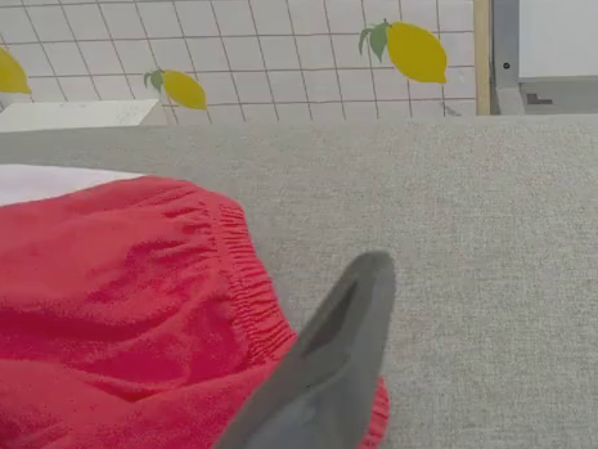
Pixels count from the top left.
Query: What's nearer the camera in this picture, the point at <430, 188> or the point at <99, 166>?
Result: The point at <430, 188>.
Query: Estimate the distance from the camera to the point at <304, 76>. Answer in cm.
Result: 92.5 centimetres.
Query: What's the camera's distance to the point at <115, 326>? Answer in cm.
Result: 22.9 centimetres.
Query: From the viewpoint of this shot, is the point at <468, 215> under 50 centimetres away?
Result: Yes.
